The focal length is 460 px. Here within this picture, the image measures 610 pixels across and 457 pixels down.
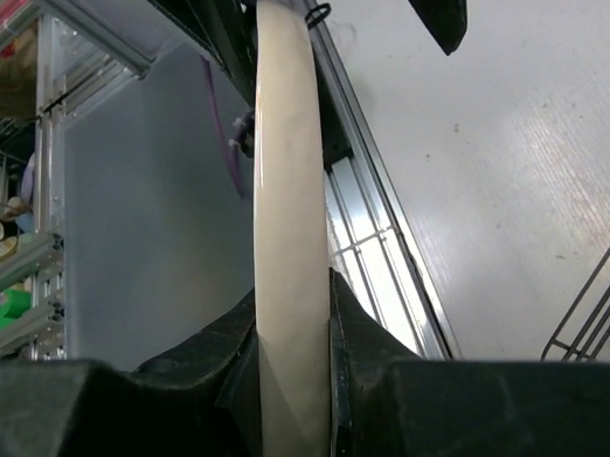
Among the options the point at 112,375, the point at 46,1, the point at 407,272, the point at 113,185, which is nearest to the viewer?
the point at 112,375

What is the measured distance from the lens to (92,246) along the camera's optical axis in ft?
2.34

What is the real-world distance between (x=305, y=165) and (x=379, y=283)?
1.213 ft

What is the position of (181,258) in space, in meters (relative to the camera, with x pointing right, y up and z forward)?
(-0.161, -0.040, 0.608)

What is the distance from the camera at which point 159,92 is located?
74.8cm

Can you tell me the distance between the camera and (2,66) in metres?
1.25

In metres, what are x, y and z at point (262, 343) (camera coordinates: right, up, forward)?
(-0.008, -0.023, 0.091)

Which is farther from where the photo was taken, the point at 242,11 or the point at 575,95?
the point at 575,95

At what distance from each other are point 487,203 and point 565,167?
0.07m

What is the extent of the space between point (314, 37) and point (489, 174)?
309mm

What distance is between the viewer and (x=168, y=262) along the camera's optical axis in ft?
2.03

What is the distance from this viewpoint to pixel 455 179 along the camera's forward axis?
0.45 metres

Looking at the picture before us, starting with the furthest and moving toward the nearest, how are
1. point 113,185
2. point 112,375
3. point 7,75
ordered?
point 7,75 → point 113,185 → point 112,375

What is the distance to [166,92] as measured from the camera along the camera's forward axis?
2.423 feet

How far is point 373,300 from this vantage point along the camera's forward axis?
45.6 cm

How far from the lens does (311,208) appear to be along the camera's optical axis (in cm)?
10.0

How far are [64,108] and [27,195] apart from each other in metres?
1.49

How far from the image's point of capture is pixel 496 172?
43.2 centimetres

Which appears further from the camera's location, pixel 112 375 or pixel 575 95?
pixel 575 95

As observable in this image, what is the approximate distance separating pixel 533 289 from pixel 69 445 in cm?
41.5

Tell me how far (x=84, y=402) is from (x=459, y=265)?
423mm

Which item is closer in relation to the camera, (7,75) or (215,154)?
(215,154)

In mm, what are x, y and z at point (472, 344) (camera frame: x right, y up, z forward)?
(147, -101, 398)
